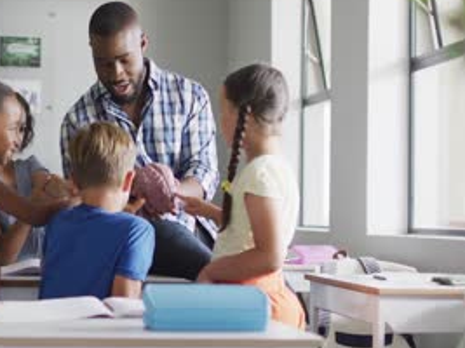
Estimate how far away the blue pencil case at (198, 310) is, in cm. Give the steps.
Endpoints: (144, 307), (270, 307)
Real size ≈ 20.9 cm
Apparent size = 270 − 144 = 126 px
Focal length ≈ 1060 px
Depth = focal length × real size ÷ apparent size = 1060 × 20.9 ÷ 126 = 175.8 cm
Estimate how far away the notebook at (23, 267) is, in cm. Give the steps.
Endpoints: (1, 269), (40, 266)
Real size ≈ 10.6 cm
Apparent size = √((40 − 1)² + (269 − 266)²) = 39 px
Depth = focal length × real size ÷ apparent size = 1060 × 10.6 ÷ 39 = 288.1 cm
